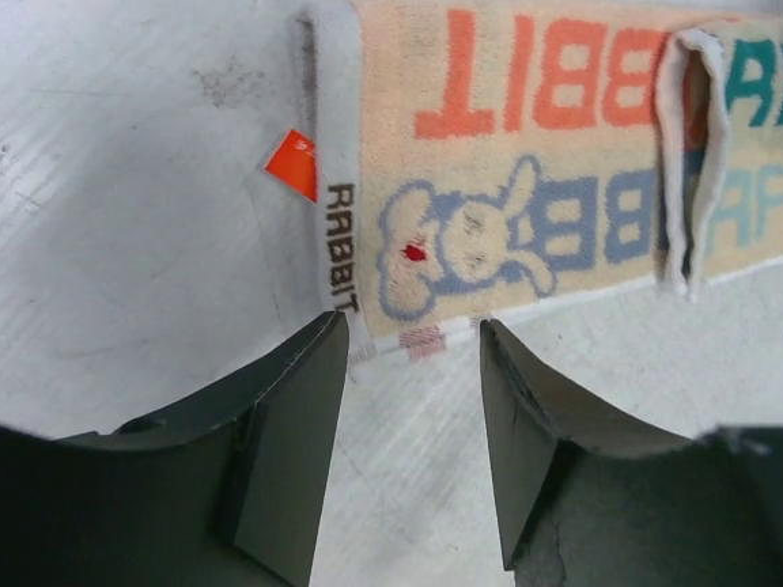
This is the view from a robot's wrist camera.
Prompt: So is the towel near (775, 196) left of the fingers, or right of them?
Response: right

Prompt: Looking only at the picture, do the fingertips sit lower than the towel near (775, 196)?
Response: yes

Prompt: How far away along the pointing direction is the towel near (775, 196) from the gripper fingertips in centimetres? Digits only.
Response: 12.8

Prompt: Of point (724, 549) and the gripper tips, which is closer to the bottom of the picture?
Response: point (724, 549)

